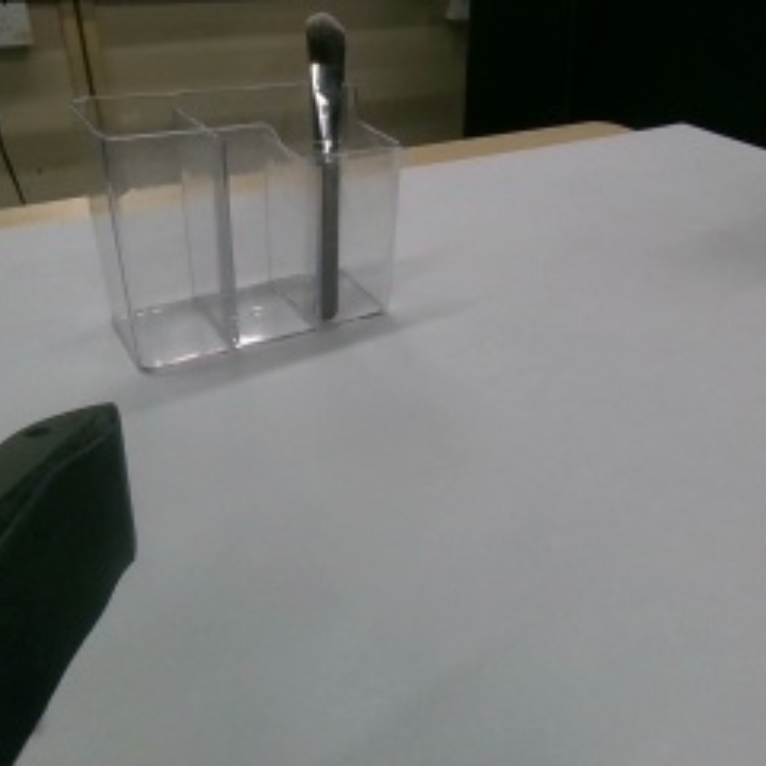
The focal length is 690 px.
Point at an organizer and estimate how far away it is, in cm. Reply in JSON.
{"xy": [205, 199], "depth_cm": 27.0}
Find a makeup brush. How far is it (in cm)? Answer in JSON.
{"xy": [327, 46], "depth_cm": 32.2}
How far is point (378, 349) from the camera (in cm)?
32.6
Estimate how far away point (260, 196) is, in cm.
28.0
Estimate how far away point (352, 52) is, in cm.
166.6
